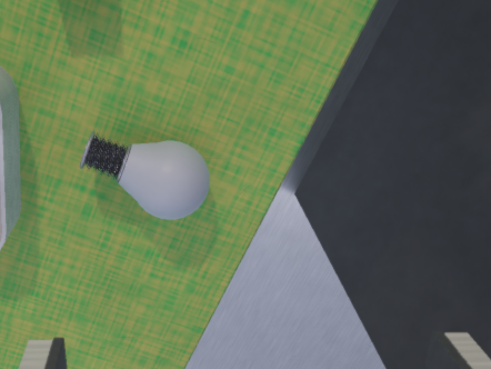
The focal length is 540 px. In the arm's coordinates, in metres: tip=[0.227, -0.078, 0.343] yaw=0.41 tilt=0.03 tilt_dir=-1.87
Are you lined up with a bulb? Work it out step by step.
Bulb: at (153, 173)
Where the gripper would land: (198, 96)
Offset right in the image ≈ -0.029 m
Offset up in the image ≈ -0.036 m
Image right, in the arm's axes = (cos(yaw), sin(yaw)) = (cos(0.41), sin(0.41)) = (0.917, 0.399)
Image up, in the arm's axes = (-sin(yaw), cos(yaw)) = (-0.399, 0.917)
Move = offset right · image right + offset up · image up = -0.029 · (0.917, 0.399) + (-0.036) · (-0.399, 0.917) = (-0.012, -0.045) m
Goal = tip + move = (0.227, -0.078) + (-0.012, -0.045) = (0.215, -0.123) m
Distance to move = √((-0.012)² + (-0.045)²) = 0.047 m
Lined up (within 0.02 m)? 0.047 ≥ 0.02, so no
